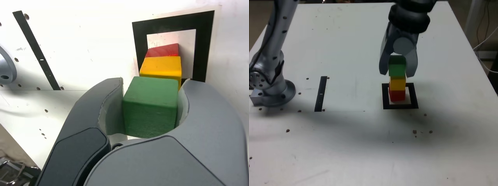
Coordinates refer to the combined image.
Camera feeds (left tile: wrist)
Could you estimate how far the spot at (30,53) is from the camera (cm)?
Relative to the camera, the spot at (30,53) sits at a depth of 27.9 centimeters.
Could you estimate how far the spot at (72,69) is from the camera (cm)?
Relative to the camera, the spot at (72,69) sits at a depth of 27.5 centimeters.
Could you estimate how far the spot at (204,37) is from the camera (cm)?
Relative to the camera, the spot at (204,37) sits at a depth of 18.9 centimeters.
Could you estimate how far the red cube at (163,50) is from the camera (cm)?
Relative to the camera, the red cube at (163,50) sits at a depth of 19.4 centimeters.
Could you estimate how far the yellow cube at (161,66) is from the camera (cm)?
Relative to the camera, the yellow cube at (161,66) sits at a depth of 15.8 centimeters.
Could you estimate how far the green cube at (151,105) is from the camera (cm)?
Relative to the camera, the green cube at (151,105) sits at a depth of 10.3 centimeters.
